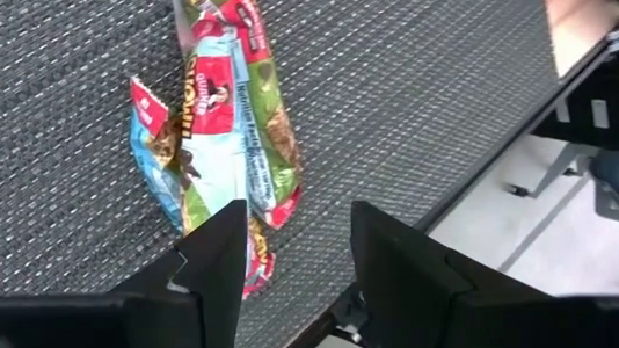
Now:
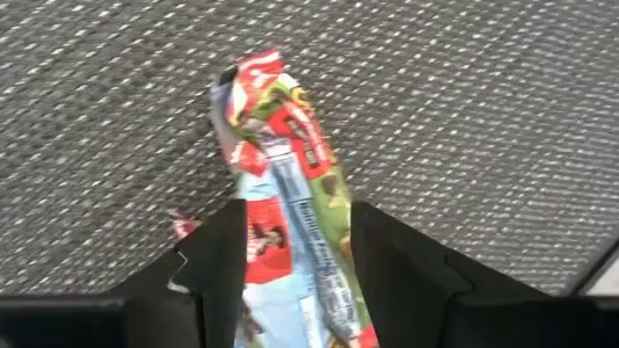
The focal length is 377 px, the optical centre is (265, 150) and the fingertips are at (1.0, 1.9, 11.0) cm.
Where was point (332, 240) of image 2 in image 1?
[260, 122]
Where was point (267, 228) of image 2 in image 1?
[218, 84]
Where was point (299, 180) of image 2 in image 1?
[240, 64]
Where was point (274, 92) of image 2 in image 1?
out of view
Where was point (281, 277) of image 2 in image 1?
[223, 133]
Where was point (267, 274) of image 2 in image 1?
[214, 127]
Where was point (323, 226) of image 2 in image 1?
[255, 108]
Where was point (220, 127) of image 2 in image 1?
[178, 8]
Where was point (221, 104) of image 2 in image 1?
out of view
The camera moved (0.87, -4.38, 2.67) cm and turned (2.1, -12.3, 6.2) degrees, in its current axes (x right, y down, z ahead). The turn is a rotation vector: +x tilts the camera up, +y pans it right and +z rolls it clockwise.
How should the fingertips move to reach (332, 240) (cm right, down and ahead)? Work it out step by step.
Match in image 1: (260, 122)
Lens distortion: small
Corrected for the turn = (260, 122) rotated by (-2.1, 12.3, -6.2) degrees = (339, 132)
Shift in y = 132 − 240 = -108 px
Pixels from centre = 132 − 150 = -18 px
Depth = (focal length × move down − pixels from centre × move ahead) ÷ shift = (377 × (-4.38) − (-18) × 2.67) ÷ (-108) = (-1651.26 − (-48.06)) ÷ (-108) = -1603.2 ÷ (-108) = 14.8 cm
Right of the camera = (x − centre x) × depth ÷ focal length = (332 − 265) × 14.8 ÷ 377 = 2.6 cm
Down from the camera = (y − centre y) × depth ÷ focal length = (240 − 150) × 14.8 ÷ 377 = 3.5 cm
Offset = (right, down, depth) − fingertips = (2.6, 3.5, 14.8) − (1.0, 1.9, 11.0) = (1.6, 1.6, 3.8) cm
If I closed now, would that point be between the fingertips? no
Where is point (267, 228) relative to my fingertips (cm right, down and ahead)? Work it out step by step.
Match in image 1: (218, 84)
Lens distortion: small
Corrected for the turn = (218, 84) rotated by (-2.1, 12.3, -6.2) degrees = (293, 100)
Shift in y = 100 − 228 = -128 px
Pixels from centre = 100 − 150 = -50 px
Depth = (focal length × move down − pixels from centre × move ahead) ÷ shift = (377 × (-4.38) − (-50) × 2.67) ÷ (-128) = (-1651.26 − (-133.5)) ÷ (-128) = -1517.76 ÷ (-128) = 11.9 cm
Right of the camera = (x − centre x) × depth ÷ focal length = (267 − 265) × 11.9 ÷ 377 = 0.1 cm
Down from the camera = (y − centre y) × depth ÷ focal length = (228 − 150) × 11.9 ÷ 377 = 2.5 cm
Offset = (right, down, depth) − fingertips = (0.1, 2.5, 11.9) − (1.0, 1.9, 11.0) = (-0.9, 0.6, 0.9) cm
If I closed now, would that point be between the fingertips? maybe
